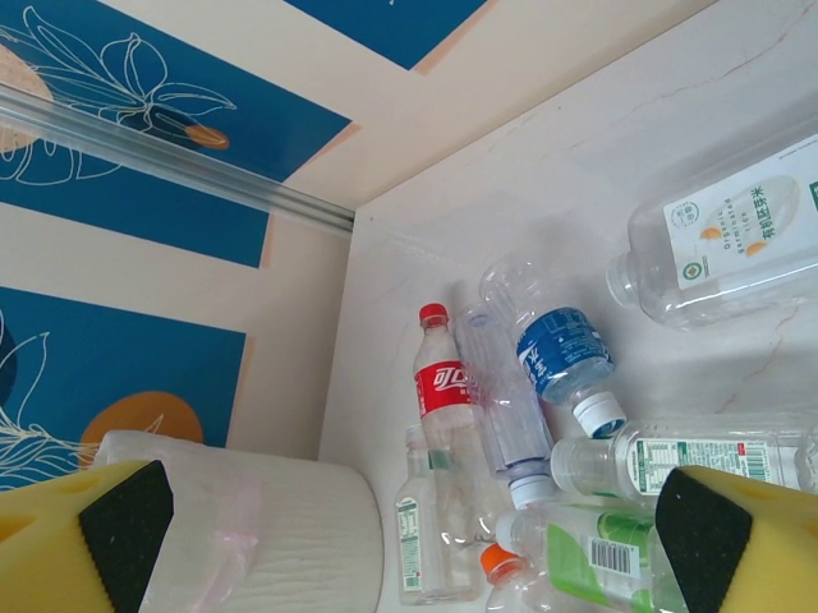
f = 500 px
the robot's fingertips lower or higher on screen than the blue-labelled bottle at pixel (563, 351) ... lower
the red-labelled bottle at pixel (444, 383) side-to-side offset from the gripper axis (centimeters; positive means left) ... -3.1
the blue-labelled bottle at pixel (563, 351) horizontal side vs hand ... right
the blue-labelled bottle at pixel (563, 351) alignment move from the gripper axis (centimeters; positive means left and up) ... [-10.9, -12.0]
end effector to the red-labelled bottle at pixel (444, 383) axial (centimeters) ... 31.9
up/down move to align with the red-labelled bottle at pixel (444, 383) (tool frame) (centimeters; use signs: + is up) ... -20.4
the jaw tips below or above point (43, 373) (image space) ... below
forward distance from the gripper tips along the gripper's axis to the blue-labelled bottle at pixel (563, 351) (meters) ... 0.241
